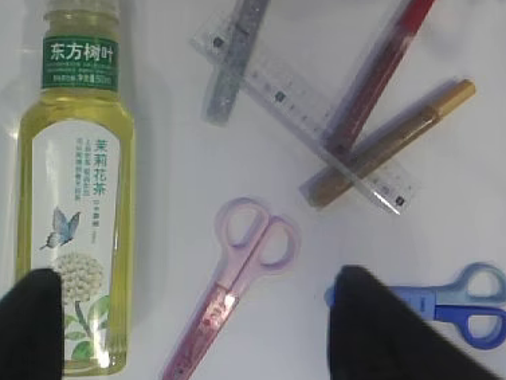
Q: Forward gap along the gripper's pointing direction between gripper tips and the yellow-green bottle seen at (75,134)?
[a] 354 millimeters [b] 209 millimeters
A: b
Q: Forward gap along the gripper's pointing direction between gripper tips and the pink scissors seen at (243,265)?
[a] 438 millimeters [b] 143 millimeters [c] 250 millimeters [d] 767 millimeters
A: c
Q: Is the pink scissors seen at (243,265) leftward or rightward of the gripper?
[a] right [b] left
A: a
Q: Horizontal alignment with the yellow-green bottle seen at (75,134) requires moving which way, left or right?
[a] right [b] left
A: b
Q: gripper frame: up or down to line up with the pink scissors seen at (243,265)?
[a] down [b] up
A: a
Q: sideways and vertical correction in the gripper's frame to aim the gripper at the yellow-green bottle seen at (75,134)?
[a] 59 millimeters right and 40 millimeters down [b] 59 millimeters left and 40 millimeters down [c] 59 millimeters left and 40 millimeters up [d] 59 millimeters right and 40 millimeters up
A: b
